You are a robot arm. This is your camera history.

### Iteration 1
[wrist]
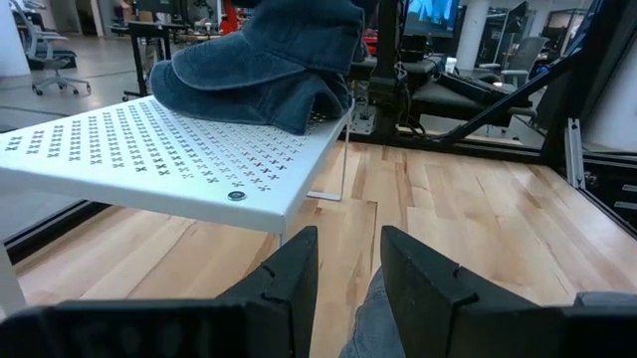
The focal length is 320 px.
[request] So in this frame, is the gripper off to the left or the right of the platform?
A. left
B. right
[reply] B.
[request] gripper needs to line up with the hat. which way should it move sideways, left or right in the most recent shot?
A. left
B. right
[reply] A.
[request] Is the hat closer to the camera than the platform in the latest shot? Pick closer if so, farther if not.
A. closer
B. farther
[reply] B.

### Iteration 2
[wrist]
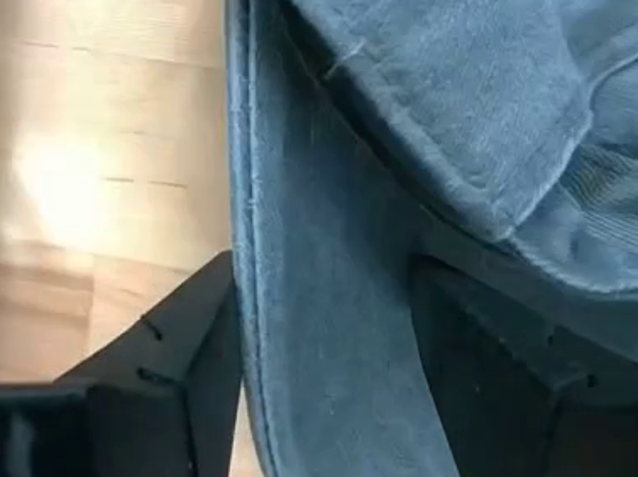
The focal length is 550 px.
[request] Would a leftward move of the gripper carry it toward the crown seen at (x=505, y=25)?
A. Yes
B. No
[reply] B.
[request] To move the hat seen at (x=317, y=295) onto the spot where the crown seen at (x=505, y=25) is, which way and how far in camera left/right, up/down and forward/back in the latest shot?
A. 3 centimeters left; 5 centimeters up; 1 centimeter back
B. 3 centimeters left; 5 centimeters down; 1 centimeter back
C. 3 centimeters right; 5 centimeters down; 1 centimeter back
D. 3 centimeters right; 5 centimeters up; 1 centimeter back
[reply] D.
